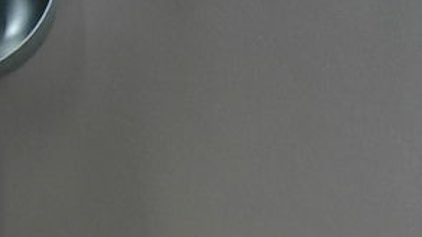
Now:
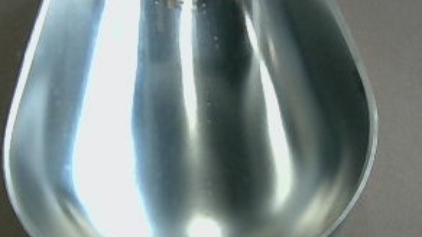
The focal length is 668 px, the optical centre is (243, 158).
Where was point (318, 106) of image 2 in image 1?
out of view
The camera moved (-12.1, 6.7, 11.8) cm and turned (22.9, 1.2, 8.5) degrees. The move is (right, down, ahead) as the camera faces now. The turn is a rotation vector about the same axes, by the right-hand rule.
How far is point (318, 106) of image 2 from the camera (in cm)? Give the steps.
Match in image 1: out of view, so can't triangulate
Depth by eye ≈ 19.3 cm
